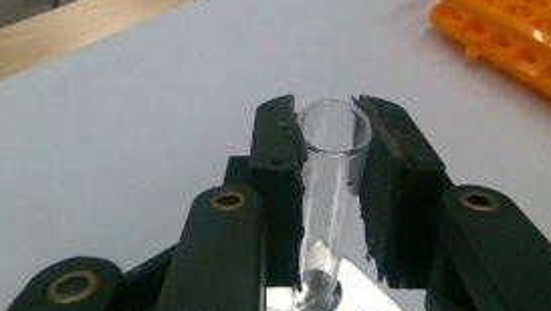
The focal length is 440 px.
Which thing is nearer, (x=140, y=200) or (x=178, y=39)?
(x=140, y=200)

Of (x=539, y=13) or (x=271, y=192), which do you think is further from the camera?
(x=539, y=13)

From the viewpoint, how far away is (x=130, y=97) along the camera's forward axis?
319mm

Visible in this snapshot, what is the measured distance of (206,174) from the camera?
27.8cm

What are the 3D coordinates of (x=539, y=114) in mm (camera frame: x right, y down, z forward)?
(189, -30, 308)

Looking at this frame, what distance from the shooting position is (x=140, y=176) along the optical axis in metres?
0.28

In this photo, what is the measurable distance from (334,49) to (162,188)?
0.582ft

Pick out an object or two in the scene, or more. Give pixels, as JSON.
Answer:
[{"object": "clear test tube", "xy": [325, 188]}]

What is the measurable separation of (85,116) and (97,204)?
7.7 centimetres

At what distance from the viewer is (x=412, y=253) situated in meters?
0.08

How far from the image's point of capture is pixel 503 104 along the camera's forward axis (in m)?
0.32

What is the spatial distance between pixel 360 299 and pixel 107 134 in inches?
8.33

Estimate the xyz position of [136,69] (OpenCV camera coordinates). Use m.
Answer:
(-0.108, -0.067, 0.337)

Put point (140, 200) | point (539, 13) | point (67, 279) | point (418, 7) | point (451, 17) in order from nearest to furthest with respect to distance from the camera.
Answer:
point (67, 279) < point (140, 200) < point (539, 13) < point (451, 17) < point (418, 7)

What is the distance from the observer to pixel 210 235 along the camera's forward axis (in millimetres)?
67

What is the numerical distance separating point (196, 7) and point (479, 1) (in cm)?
23.5

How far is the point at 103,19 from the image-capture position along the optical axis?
1.349ft

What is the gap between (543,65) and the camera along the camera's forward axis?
1.006 ft
